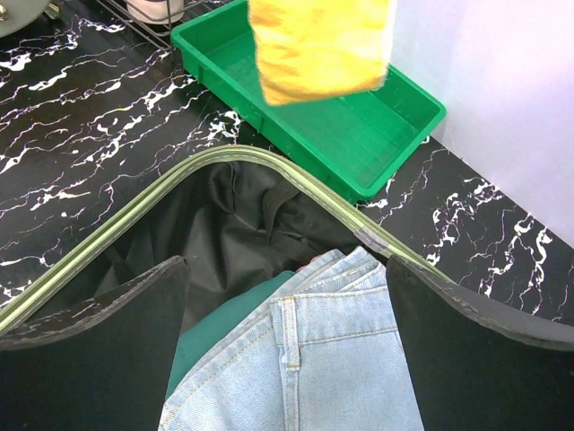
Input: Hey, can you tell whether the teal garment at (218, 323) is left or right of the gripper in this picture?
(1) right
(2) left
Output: 2
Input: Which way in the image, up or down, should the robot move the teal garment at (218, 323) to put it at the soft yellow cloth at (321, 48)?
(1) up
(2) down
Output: 1
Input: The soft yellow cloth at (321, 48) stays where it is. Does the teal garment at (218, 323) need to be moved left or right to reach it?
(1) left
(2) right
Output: 2
